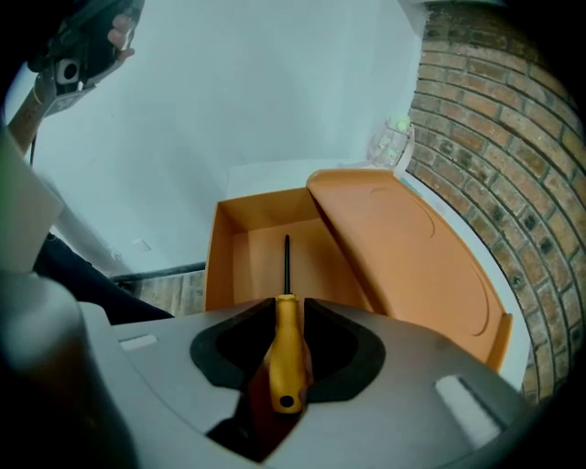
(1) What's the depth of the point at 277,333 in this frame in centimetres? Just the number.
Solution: 9.5
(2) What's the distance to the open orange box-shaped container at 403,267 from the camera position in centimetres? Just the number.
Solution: 8.8
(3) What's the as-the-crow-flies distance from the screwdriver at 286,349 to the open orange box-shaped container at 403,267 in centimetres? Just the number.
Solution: 11.2
